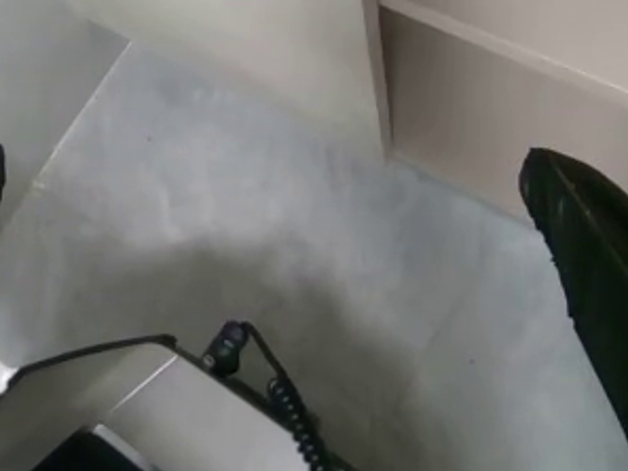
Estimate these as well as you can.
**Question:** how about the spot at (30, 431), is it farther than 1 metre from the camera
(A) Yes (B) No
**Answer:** (B)

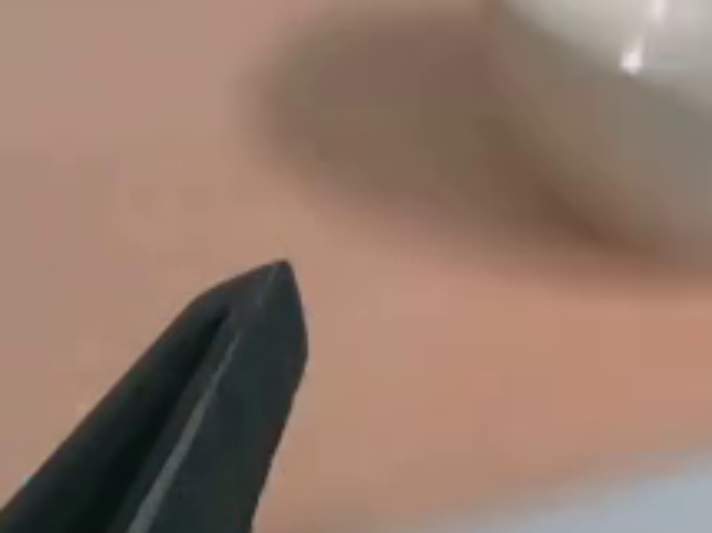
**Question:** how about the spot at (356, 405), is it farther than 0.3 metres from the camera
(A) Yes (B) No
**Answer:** (B)

